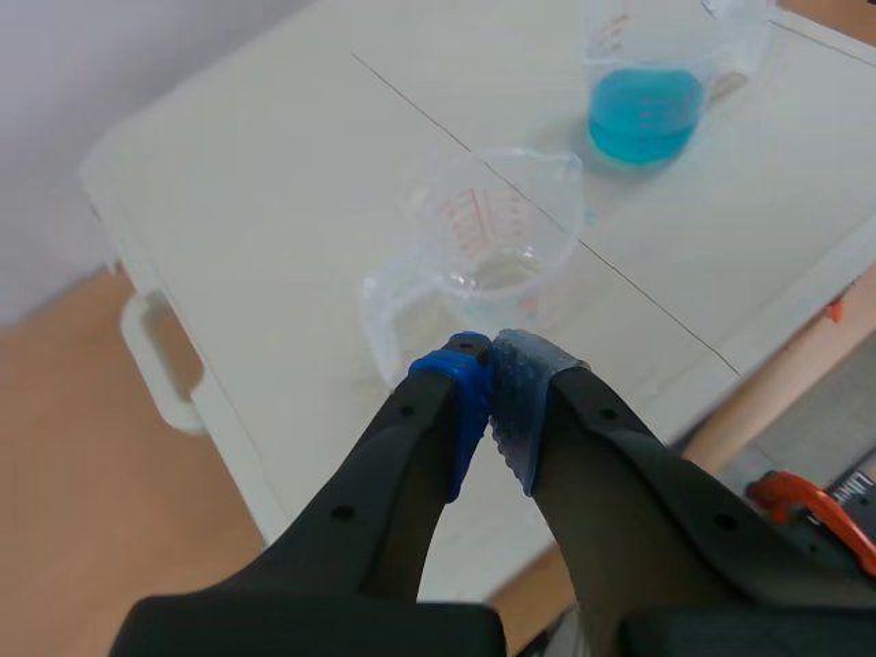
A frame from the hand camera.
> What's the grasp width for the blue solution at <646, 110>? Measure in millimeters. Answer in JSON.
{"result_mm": 74}
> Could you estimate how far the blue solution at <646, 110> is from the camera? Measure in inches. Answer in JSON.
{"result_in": 13.4}
